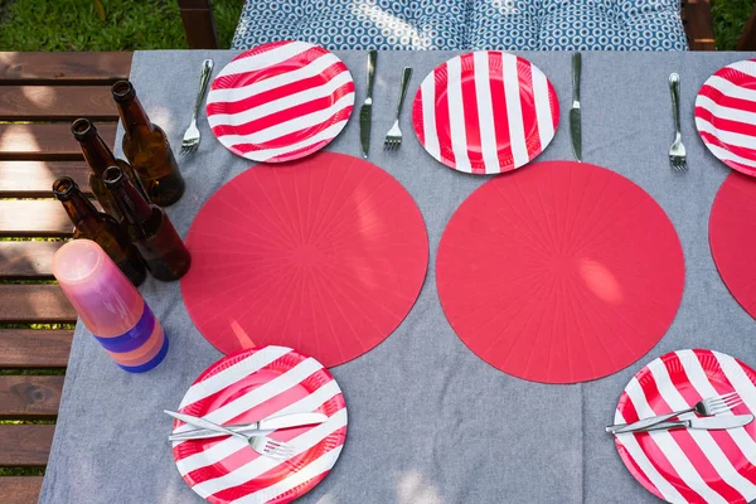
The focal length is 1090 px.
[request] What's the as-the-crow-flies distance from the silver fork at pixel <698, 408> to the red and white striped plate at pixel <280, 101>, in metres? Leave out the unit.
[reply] 0.77
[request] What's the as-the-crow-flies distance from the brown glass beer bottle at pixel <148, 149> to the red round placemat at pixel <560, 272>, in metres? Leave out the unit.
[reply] 0.62
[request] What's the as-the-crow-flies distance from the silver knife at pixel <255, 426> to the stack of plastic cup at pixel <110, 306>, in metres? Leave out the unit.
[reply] 0.24
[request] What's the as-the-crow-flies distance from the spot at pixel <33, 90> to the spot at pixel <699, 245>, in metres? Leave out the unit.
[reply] 1.31
